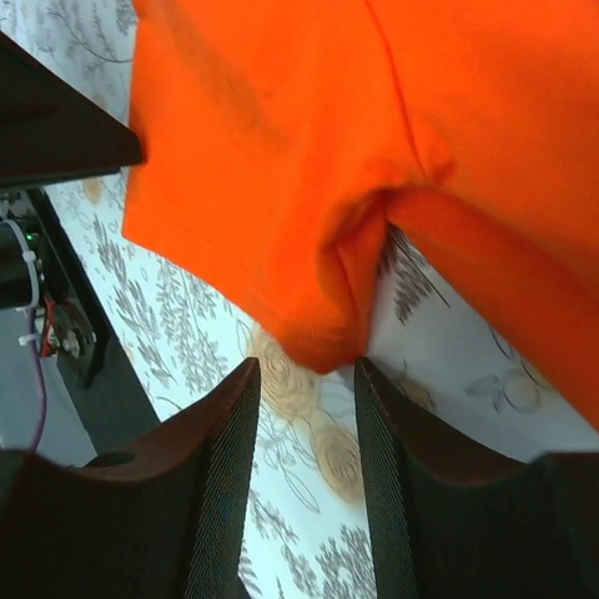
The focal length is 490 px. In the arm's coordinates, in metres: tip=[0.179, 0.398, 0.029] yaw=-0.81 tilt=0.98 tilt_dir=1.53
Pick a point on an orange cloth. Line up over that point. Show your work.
Orange cloth: pixel (528, 136)
Where the gripper would land: (311, 366)
Gap right in the picture ≈ 0.064 m
Gap up in the picture ≈ 0.062 m
Picture right, in the arm's axes = (cos(yaw), sin(yaw)) = (cos(-0.81), sin(-0.81)) = (0.689, -0.724)
Picture up, in the arm's axes = (-sin(yaw), cos(yaw)) = (0.724, 0.689)
Move = gap right × picture right + gap up × picture up = 0.064 × (0.689, -0.724) + 0.062 × (0.724, 0.689) = (0.089, -0.004) m
Target = tip + move = (0.179, 0.398) + (0.089, -0.004) = (0.268, 0.394) m
Distance to move = √(0.089² + (-0.004)²) = 0.089 m
Lined up to begin with (within 0.02 m)? 0.089 ≥ 0.02, so no
